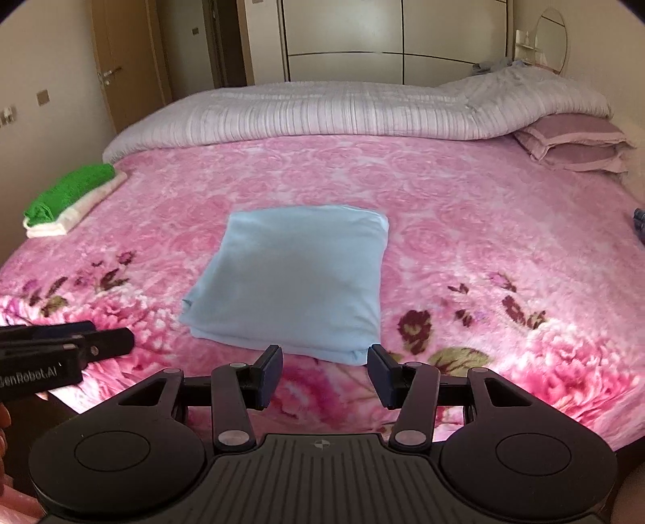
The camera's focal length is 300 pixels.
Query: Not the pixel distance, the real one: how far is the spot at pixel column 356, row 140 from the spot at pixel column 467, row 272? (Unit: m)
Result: 0.576
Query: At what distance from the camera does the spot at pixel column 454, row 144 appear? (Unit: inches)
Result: 30.2
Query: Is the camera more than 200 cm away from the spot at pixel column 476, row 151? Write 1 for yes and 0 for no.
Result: 0
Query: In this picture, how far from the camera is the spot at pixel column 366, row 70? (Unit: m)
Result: 1.654
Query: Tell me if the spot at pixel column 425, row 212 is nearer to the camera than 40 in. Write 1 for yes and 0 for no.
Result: 1
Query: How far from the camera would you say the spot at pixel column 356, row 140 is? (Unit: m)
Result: 0.794
